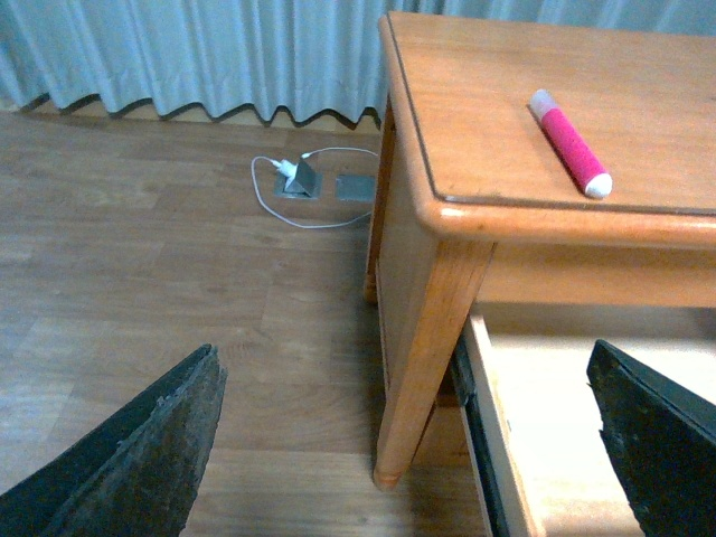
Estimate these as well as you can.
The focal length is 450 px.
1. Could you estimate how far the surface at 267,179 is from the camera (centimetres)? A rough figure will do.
120 centimetres, roughly.
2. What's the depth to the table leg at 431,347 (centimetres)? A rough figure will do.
Maybe 37 centimetres.
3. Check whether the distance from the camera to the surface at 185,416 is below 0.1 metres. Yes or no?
Yes
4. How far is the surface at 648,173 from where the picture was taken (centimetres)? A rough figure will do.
The depth is 30 centimetres.
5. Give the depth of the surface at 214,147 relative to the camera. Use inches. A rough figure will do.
I'd estimate 52 inches.
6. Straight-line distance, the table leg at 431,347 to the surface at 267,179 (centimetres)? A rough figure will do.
~94 centimetres
